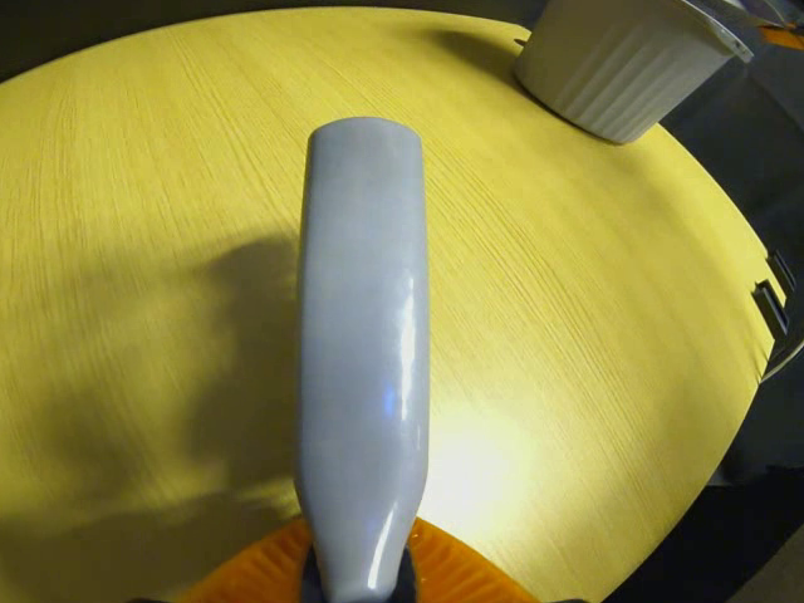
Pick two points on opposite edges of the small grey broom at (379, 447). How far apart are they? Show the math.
Physical size ≈ 3.3 cm
Endpoints: (298, 446), (427, 448)
Size in the image = √((427 - 298)² + (448 - 446)²) = 129 px
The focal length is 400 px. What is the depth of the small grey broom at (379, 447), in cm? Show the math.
Distance = focal length × physical size / size in the image = 400 × 3.3 / 129 = 10.2 cm
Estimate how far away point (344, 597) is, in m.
0.086
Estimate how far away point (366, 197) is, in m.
0.106
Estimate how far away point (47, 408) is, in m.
0.137
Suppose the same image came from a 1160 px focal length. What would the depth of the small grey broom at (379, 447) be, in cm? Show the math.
Distance = focal length × physical size / size in the image = 1160 × 3.3 / 129 = 29.7 cm
